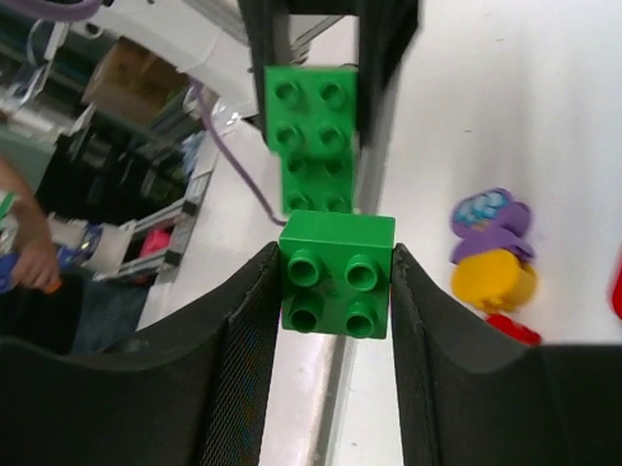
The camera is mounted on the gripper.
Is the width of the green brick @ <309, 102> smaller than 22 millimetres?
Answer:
nope
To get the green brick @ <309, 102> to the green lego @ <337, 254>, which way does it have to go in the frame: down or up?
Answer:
down
